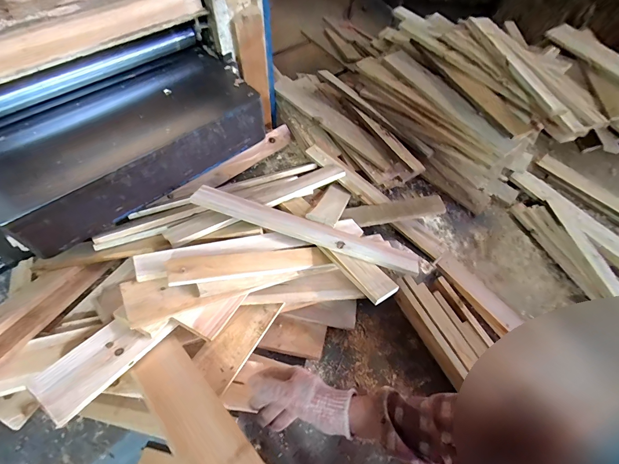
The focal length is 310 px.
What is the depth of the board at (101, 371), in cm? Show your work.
Edge pixels: (55, 425), (173, 322)
Real span ≈ 24.0 cm
Span in pixels = √((173 − 55)² + (425 − 322)²) = 157 px
Distance = focal length × real span ÷ span in pixels = 310 × 24.0 ÷ 157 = 47.4 cm
